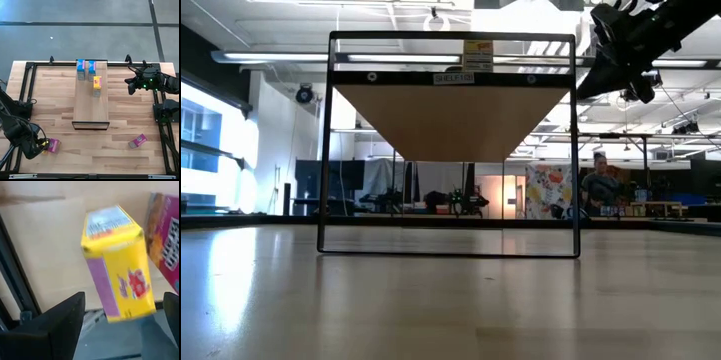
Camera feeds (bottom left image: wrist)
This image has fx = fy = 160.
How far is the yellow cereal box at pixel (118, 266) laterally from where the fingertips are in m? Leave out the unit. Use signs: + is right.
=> -0.006
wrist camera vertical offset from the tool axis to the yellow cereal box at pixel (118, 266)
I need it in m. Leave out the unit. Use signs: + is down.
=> -0.022
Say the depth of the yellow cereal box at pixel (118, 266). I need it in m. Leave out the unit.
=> 0.110
